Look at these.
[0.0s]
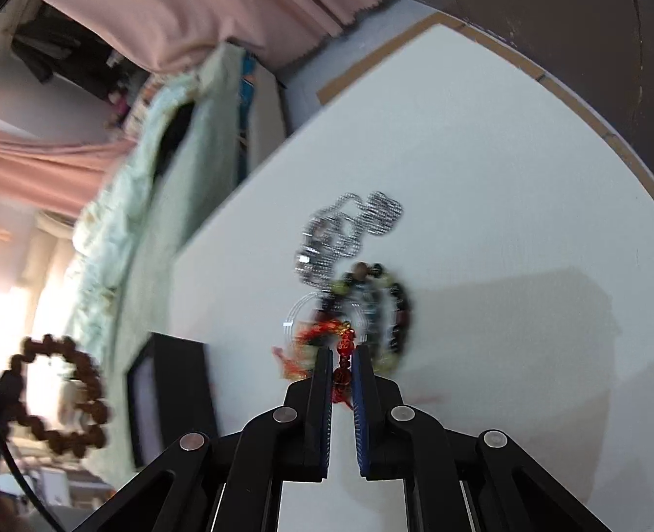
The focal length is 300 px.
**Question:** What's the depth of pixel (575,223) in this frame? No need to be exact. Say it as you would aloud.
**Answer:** ten centimetres

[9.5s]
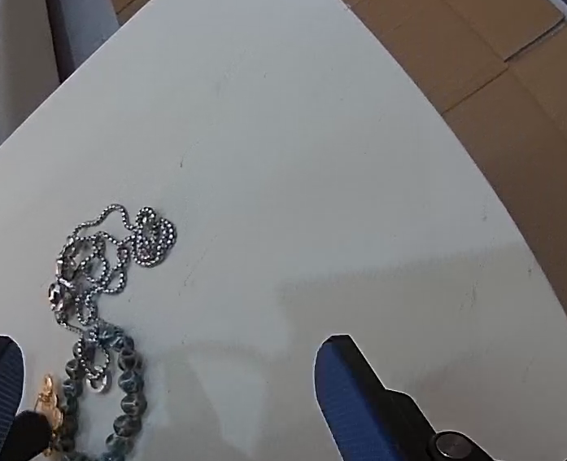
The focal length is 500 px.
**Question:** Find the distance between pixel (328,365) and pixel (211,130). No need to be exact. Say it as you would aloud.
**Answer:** fourteen centimetres

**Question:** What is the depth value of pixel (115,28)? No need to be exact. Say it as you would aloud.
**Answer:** one hundred six centimetres

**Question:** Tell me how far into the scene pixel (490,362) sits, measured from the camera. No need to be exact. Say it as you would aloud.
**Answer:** fourteen centimetres

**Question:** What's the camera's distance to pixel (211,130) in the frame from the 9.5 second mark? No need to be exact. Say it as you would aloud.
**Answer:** twenty-two centimetres

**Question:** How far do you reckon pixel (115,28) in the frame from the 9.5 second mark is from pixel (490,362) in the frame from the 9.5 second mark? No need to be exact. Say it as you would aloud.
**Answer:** one hundred fourteen centimetres

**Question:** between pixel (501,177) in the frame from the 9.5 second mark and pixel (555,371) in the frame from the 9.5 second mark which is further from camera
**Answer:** pixel (501,177) in the frame from the 9.5 second mark

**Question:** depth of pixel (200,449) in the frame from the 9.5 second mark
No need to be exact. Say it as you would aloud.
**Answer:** eighteen centimetres

